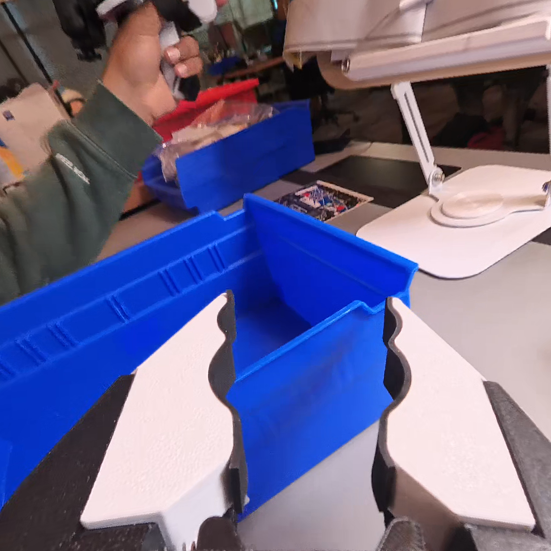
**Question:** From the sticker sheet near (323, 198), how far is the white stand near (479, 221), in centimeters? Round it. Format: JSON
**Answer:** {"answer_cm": 26}

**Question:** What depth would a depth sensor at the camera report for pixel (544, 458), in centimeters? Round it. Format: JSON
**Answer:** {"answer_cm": 6}

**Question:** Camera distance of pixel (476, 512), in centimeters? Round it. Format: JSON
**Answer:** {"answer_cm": 5}

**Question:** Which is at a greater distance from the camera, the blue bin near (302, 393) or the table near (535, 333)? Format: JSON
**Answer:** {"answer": "table"}

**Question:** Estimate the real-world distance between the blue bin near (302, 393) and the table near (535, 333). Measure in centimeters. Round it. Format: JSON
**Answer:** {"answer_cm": 18}

